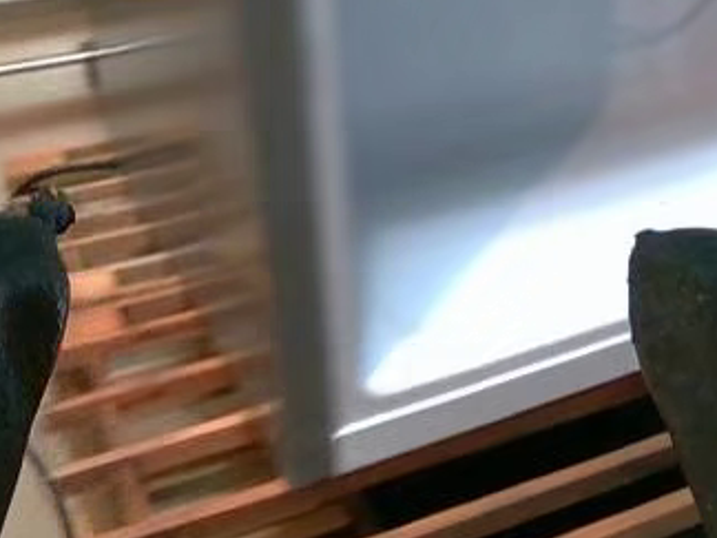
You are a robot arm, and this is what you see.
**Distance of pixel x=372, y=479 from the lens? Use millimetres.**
411 millimetres

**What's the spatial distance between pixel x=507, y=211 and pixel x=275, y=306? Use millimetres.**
215 millimetres

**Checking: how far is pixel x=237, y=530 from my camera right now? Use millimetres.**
394 millimetres

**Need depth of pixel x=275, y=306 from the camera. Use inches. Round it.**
14 inches

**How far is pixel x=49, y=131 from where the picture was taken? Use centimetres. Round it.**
71 centimetres

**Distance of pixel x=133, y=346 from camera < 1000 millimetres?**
yes

